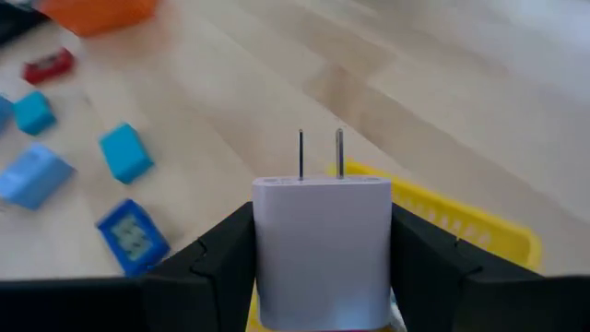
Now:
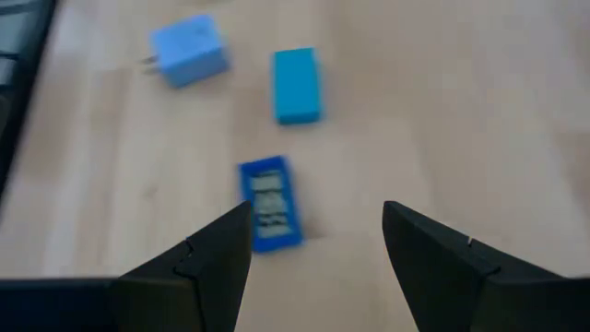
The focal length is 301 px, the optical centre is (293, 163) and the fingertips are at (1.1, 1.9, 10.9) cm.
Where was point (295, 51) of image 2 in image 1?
[116, 131]
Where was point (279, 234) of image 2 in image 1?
[145, 251]
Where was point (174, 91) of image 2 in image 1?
[34, 211]
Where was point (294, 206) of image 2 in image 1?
[154, 226]
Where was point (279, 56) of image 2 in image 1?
[104, 140]
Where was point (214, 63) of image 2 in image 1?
[59, 172]
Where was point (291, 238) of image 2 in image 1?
[156, 248]
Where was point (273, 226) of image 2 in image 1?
[136, 249]
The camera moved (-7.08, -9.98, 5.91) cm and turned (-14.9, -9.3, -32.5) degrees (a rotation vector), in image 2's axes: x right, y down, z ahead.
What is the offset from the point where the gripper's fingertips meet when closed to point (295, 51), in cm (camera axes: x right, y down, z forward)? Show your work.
Same point in image 1: (116, 131)
Lens distortion: small
Without the rotation = (116, 131) rotated by (14.9, 9.3, 32.5) degrees = (227, -25)
Disparity in y = -25 − 51 = -76 px
Pixels from centre = -25 − 163 = -188 px
Depth = (focal length × move down − pixels from centre × move ahead) / disparity = (301 × (-9.98) − (-188) × 5.91) / (-76) = (-3003.98 − (-1111.08)) / (-76) = -1892.9 / (-76) = 24.9 cm
Right of the camera = (x − centre x) × depth / focal length = (295 − 293) × 24.9 / 301 = 0.2 cm
Down from the camera = (y − centre y) × depth / focal length = (51 − 163) × 24.9 / 301 = -9.3 cm
From the fingertips = (right, down, depth) − fingertips = (0.2, -9.3, 24.9) − (1.1, 1.9, 10.9) = (-0.9, -11.2, 14.0) cm
If I closed now, would that point be between the fingertips? no
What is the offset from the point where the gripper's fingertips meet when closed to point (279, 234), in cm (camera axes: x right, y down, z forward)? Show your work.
Same point in image 1: (145, 251)
Lens distortion: small
Without the rotation = (145, 251) rotated by (14.9, 9.3, 32.5) degrees = (199, 99)
Disparity in y = 99 − 234 = -135 px
Pixels from centre = 99 − 163 = -64 px
Depth = (focal length × move down − pixels from centre × move ahead) / disparity = (301 × (-9.98) − (-64) × 5.91) / (-135) = (-3003.98 − (-378.24)) / (-135) = -2625.74 / (-135) = 19.4 cm
Right of the camera = (x − centre x) × depth / focal length = (279 − 293) × 19.4 / 301 = -0.9 cm
Down from the camera = (y − centre y) × depth / focal length = (234 − 163) × 19.4 / 301 = 4.6 cm
From the fingertips = (right, down, depth) − fingertips = (-0.9, 4.6, 19.4) − (1.1, 1.9, 10.9) = (-2.0, 2.7, 8.5) cm
If I closed now, would that point be between the fingertips? no
